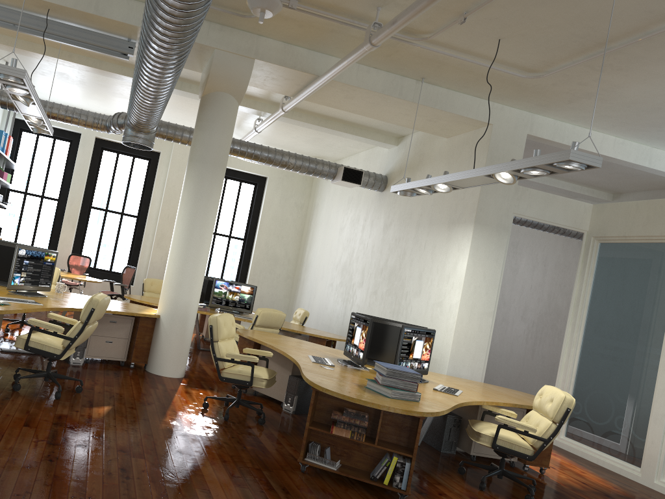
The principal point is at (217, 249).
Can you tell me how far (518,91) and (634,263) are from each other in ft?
8.81

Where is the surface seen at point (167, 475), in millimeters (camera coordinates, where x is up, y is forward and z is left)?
(-1578, 4028, 347)

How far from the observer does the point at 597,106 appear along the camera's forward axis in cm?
729

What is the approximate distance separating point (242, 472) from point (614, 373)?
5.75 m

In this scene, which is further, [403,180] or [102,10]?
[403,180]

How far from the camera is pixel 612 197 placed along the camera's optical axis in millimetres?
11357

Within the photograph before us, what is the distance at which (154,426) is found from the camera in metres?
5.10

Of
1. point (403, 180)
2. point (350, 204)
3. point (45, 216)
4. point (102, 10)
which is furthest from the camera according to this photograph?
point (45, 216)

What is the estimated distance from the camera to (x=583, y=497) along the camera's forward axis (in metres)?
5.61

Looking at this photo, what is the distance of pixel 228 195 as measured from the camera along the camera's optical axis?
22.5m

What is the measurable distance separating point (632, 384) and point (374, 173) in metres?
5.16

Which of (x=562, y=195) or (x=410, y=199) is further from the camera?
(x=562, y=195)

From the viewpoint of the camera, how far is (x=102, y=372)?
6816 mm

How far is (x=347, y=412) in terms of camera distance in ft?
15.0

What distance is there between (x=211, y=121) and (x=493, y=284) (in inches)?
174

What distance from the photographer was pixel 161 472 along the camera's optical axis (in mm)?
4052

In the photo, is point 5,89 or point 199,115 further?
point 199,115

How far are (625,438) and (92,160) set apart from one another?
1133 cm

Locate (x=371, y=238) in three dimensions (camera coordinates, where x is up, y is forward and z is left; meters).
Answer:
(0.21, 10.74, -2.88)

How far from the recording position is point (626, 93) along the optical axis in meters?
6.75

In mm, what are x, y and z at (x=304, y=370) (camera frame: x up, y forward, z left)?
(-1087, 5196, -789)

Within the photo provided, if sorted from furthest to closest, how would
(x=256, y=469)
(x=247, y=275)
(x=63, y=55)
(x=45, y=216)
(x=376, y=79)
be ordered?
(x=45, y=216), (x=247, y=275), (x=63, y=55), (x=376, y=79), (x=256, y=469)

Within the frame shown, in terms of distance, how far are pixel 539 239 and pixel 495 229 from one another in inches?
246
